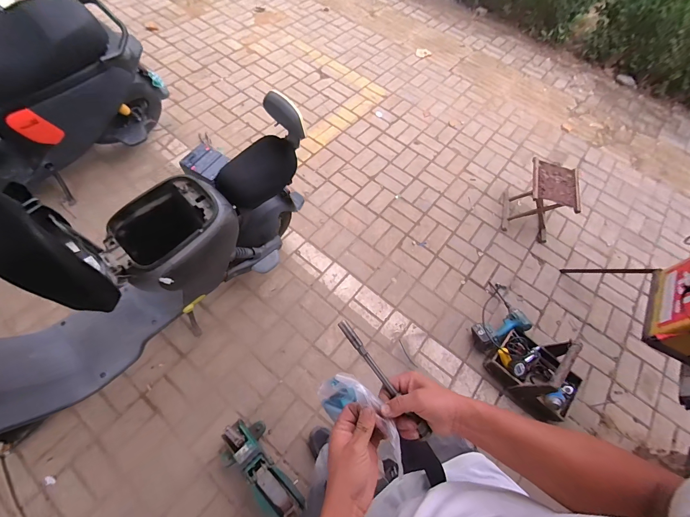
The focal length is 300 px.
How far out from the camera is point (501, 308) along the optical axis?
143.5 centimetres

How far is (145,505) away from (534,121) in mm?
2902

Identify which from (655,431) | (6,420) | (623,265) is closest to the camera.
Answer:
(6,420)

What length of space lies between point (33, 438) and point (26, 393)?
46.0 centimetres

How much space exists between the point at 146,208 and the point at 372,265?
101.3cm

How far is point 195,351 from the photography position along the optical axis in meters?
1.328

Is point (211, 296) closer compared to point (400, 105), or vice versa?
point (211, 296)

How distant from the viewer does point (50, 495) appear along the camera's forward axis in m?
1.068

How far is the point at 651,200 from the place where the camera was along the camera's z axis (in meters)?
1.846

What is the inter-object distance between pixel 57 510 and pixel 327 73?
105.72 inches

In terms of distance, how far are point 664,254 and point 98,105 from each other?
2.981m

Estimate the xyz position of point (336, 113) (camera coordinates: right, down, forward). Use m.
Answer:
(-0.056, -0.995, 2.055)

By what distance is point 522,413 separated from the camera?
50.51 inches

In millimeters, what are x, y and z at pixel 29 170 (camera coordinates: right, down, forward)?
(-1453, -405, 1382)

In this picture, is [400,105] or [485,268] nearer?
[485,268]

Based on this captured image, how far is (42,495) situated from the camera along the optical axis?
1.067m

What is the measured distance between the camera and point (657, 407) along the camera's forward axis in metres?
1.318

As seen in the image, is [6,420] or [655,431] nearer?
[6,420]

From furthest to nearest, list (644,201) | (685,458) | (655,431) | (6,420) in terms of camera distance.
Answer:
(644,201) > (655,431) > (685,458) > (6,420)

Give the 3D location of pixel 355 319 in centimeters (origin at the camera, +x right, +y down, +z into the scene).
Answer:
(5.1, 29.1, 143.6)

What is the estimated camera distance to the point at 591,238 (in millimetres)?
1707

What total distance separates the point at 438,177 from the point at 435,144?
0.279 m

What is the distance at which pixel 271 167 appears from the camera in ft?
3.547
